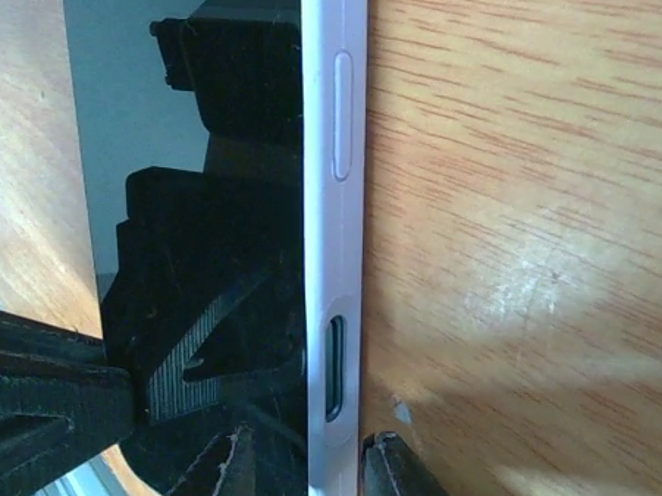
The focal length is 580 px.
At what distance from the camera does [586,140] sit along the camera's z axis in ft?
0.220

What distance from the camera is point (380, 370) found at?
0.321 feet

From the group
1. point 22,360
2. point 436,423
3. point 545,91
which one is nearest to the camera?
point 545,91

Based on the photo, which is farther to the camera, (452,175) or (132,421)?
(132,421)

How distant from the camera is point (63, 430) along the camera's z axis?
12.7 centimetres

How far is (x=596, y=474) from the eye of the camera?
0.073 m

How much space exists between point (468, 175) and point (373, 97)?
0.020m

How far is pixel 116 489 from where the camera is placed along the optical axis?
0.227 m

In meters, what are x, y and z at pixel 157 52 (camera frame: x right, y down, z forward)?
(-0.033, -0.038, 0.110)

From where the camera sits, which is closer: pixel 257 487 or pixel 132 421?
pixel 257 487

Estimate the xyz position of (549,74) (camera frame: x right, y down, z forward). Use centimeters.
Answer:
(2.6, -2.0, 6.9)

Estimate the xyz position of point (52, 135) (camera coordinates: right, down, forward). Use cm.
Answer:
(-9.5, -3.8, 19.3)

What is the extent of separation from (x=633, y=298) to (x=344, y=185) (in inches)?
1.60

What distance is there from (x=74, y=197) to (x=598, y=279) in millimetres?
167

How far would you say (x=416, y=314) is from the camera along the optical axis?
90 millimetres

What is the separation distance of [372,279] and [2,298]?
0.870 ft

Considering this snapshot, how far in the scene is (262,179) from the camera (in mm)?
94

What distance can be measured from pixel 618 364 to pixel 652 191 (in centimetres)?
2.1

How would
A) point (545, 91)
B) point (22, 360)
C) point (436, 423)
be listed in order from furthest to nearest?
1. point (22, 360)
2. point (436, 423)
3. point (545, 91)

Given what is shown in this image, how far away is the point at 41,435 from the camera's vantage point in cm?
12.8

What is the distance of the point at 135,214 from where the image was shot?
0.417ft

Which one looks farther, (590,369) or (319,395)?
(319,395)
